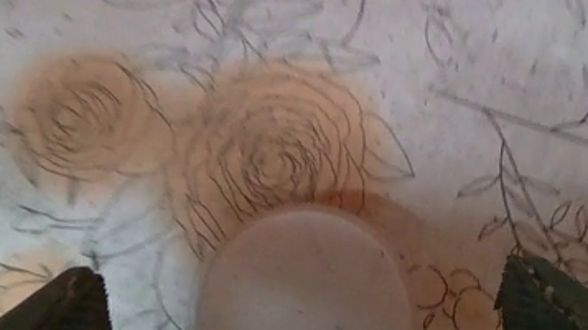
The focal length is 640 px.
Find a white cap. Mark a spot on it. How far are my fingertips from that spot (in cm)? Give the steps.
Where the fingertips would meet: pixel (305, 293), depth ≈ 9.6 cm
White cap: pixel (307, 315), depth ≈ 11.0 cm
Forward = object depth − fingertip depth = 11.0 − 9.6 = 1.4 cm
Right of the fingertips ≈ 0.1 cm
Down from the fingertips ≈ 0.9 cm
Total distance = √(forward² + right² + down²) = √(1.4² + 0.1² + 0.9²) = 1.7 cm
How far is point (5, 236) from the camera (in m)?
0.13
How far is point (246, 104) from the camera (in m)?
0.13
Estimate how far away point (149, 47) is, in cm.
13.9
